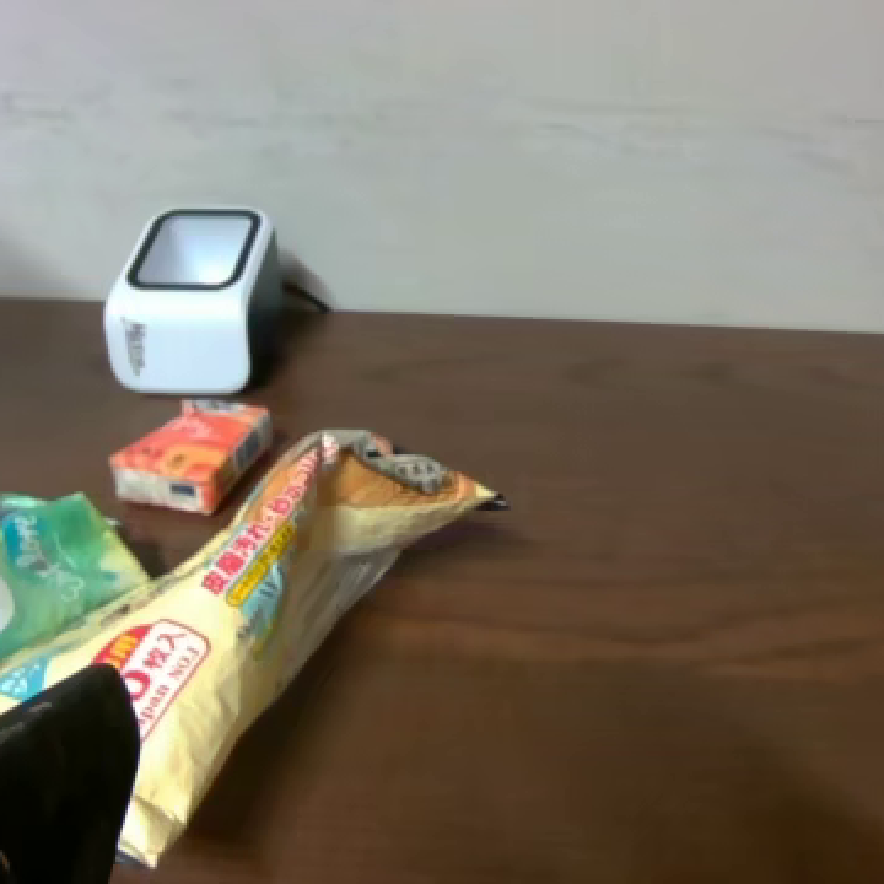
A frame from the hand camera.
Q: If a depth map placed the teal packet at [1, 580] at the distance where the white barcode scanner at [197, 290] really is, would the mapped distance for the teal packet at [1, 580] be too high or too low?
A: Too high
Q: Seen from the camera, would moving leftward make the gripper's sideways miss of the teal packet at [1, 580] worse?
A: No
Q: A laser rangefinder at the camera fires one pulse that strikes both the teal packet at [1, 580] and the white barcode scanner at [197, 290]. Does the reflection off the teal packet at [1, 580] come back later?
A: No
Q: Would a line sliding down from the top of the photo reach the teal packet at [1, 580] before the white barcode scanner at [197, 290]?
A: No
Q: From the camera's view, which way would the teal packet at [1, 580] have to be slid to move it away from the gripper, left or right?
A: Left
